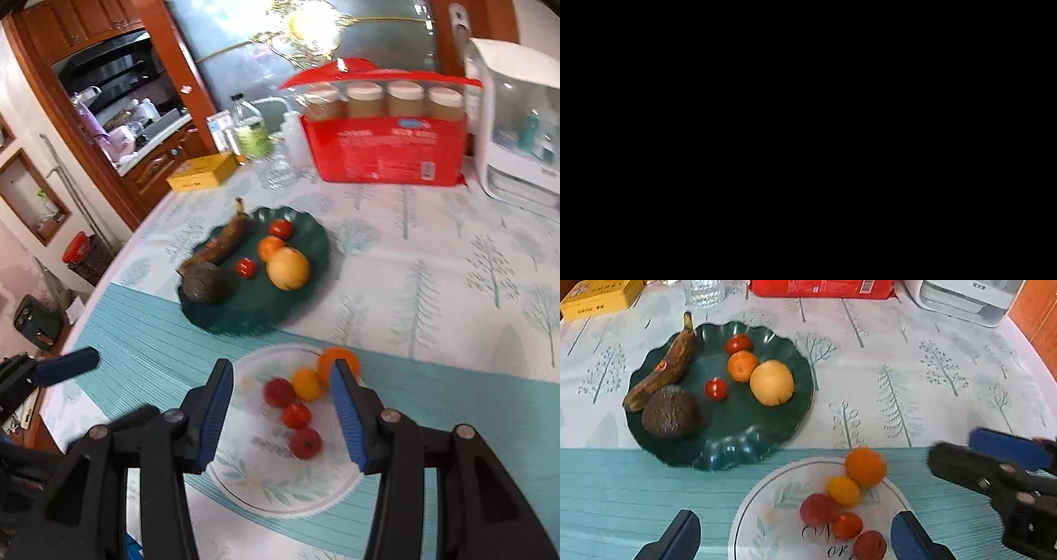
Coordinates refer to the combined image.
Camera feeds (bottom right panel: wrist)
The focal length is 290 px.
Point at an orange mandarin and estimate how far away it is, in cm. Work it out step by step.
Pixel: (865, 467)
Endpoints: (848, 452), (881, 481)
Apparent size = sqrt((881 - 848)^2 + (481 - 452)^2) = 44 px
Physical size ≈ 4.5 cm
Distance from the camera = focal length * physical size / apparent size = 290 * 4.5 / 44 = 29.7 cm
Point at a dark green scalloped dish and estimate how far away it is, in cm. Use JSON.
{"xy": [746, 441], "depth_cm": 32.0}
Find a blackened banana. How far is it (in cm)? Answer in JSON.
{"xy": [664, 369], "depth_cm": 33.4}
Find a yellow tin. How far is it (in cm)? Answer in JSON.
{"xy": [601, 295], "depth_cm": 42.7}
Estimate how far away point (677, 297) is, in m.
0.49
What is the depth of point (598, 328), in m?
0.44
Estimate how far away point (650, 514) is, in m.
0.28
